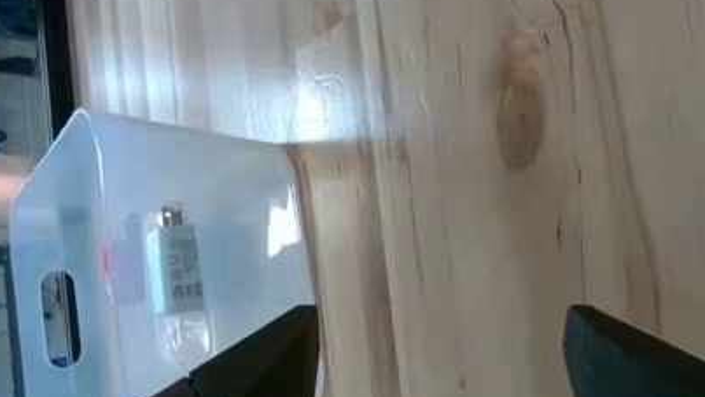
Less than 22 centimeters between the lens and point <95, 35>?
1. Yes
2. No
=> 2. No
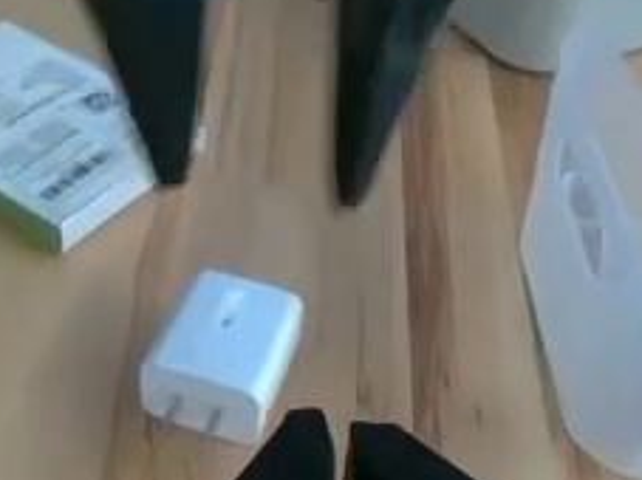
Less than 15 centimeters between the lens and point <253, 286>?
1. Yes
2. No
=> 2. No
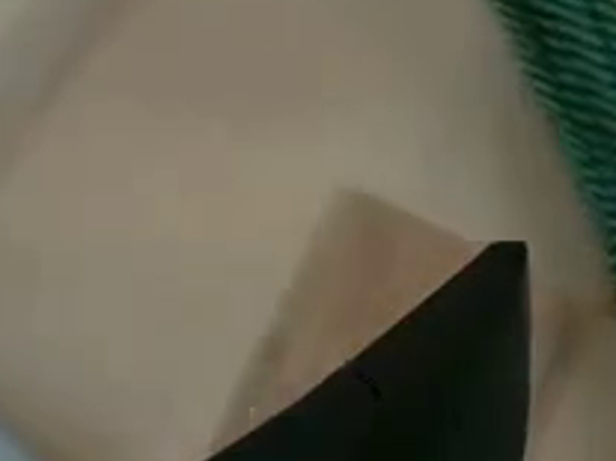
Less than 6.6 centimeters between the lens and point <566, 200>?
1. Yes
2. No
=> 2. No
